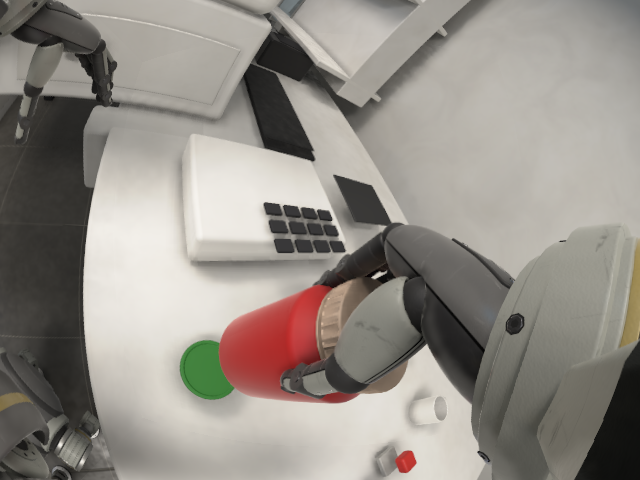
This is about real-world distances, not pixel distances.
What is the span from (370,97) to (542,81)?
1.064 metres

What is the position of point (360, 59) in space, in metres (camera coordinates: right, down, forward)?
(0.235, -1.048, 1.267)

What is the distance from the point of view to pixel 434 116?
1.313 metres

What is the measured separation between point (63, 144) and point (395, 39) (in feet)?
7.159

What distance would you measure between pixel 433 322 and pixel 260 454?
0.471 meters

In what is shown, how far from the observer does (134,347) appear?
12.84 inches

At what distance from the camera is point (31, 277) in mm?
695

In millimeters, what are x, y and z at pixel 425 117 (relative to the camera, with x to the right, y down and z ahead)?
(625, -726, 1358)

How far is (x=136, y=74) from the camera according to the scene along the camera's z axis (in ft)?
1.577

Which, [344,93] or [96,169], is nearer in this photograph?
[96,169]

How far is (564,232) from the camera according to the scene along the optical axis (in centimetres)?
81.3

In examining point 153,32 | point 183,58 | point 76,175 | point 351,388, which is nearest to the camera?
point 351,388

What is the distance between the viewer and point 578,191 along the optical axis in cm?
75.2

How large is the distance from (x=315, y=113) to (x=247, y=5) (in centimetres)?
83.6

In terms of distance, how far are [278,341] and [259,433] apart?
38.0cm

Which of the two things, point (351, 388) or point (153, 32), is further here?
point (153, 32)

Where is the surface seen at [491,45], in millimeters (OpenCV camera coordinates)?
(979, -1110, 980)

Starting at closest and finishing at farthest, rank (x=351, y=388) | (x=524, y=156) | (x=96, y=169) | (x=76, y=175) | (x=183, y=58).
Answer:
(x=351, y=388), (x=183, y=58), (x=96, y=169), (x=524, y=156), (x=76, y=175)

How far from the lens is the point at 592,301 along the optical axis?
0.022 meters

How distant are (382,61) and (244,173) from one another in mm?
1257

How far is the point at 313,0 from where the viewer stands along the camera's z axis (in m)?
1.638

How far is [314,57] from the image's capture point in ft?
3.940

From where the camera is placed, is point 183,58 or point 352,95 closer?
point 183,58
